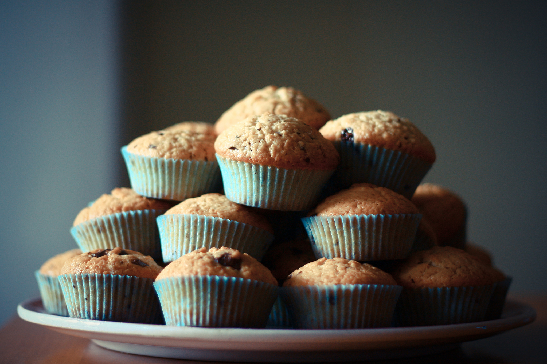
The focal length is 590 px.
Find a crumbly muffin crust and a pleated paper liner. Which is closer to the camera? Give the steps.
Crumbly muffin crust: pixel (277, 144), depth ~ 34.5 cm
Pleated paper liner: pixel (216, 300), depth ~ 29.7 cm
Comparison: 29.7 < 34.5
Closer to the camera: pleated paper liner
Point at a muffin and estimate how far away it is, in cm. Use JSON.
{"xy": [274, 162], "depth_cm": 34.4}
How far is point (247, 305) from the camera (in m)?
0.302
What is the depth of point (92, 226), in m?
0.385
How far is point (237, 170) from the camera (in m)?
0.355
